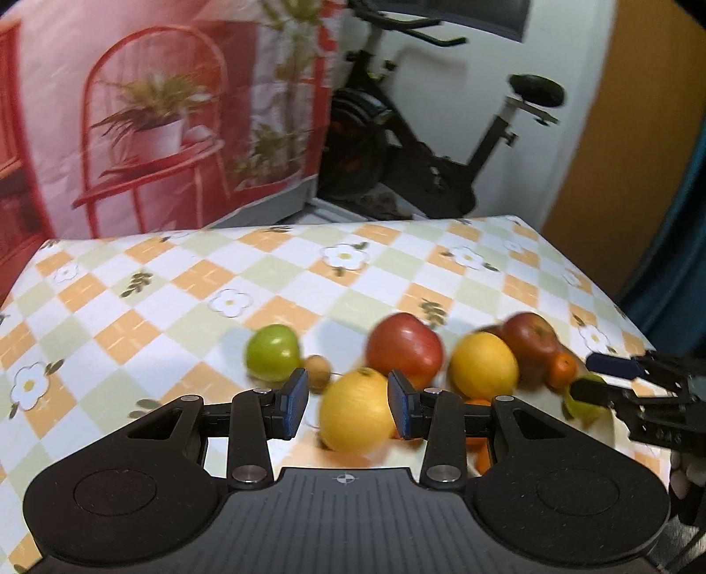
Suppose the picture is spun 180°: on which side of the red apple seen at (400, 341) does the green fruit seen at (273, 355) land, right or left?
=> right
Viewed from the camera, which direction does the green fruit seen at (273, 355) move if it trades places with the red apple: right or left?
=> right
